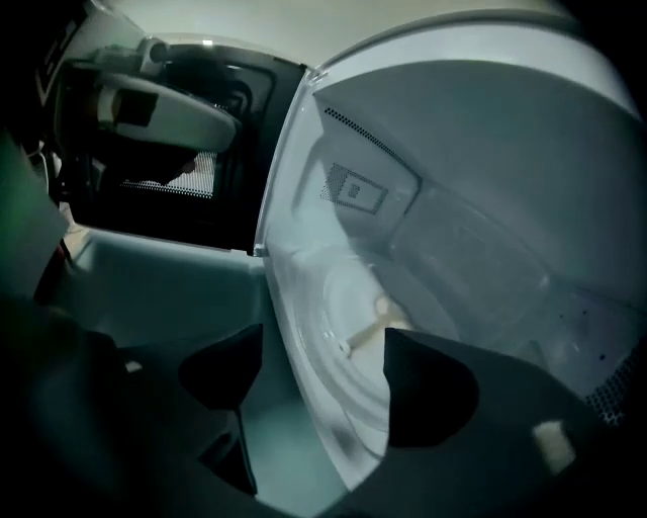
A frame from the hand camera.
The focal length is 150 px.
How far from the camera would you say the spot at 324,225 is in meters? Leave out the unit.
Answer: 0.238
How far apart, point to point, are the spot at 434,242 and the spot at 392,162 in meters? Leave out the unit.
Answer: 0.174
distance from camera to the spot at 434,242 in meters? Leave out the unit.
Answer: 0.258
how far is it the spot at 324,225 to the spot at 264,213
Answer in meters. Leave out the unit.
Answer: 0.095
